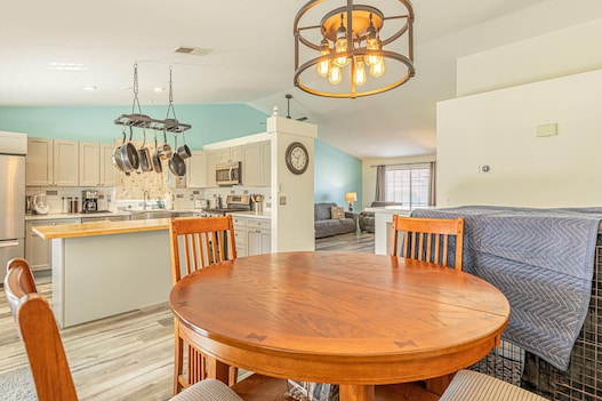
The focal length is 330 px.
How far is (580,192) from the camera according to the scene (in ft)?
10.1

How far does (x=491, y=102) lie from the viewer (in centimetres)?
359

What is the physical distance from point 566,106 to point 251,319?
360 cm

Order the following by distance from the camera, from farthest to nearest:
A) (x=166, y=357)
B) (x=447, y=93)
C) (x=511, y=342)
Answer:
(x=447, y=93) > (x=166, y=357) > (x=511, y=342)

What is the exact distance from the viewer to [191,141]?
21.3 ft

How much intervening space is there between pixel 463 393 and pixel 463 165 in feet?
10.5

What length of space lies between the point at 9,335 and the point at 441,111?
4876mm

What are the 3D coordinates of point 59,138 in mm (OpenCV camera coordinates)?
(-3744, -959, 4950)

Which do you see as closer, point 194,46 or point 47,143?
point 194,46

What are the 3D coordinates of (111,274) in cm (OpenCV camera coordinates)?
(-183, 71, 313)

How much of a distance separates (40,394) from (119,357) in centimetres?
214

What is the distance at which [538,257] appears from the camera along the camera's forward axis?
4.59ft

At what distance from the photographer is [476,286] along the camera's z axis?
1326 millimetres

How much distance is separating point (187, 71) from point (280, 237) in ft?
8.15

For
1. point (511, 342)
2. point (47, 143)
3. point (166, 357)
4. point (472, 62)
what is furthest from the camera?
point (47, 143)

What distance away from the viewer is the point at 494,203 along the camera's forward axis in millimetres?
3620

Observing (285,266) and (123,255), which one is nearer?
(285,266)

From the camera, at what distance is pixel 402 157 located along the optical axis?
32.6ft

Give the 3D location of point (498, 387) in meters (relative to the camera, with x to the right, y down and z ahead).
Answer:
(0.66, 0.63, 1.13)

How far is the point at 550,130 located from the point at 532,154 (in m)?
0.26

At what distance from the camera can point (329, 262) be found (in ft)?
5.95

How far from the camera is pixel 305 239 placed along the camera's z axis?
5.02 metres

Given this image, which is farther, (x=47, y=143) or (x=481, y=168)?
(x=47, y=143)
